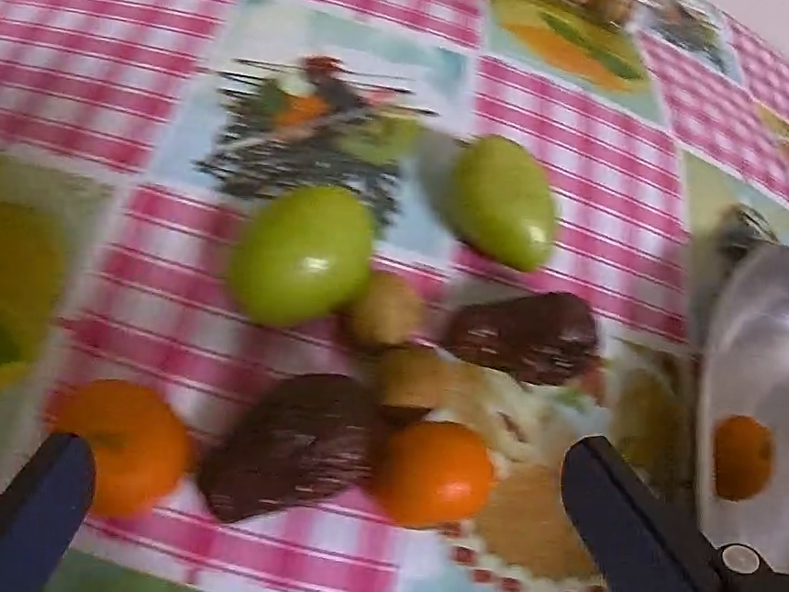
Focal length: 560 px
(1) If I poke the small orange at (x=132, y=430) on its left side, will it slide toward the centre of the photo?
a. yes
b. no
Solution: a. yes
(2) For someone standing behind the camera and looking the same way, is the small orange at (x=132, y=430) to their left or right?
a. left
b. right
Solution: a. left
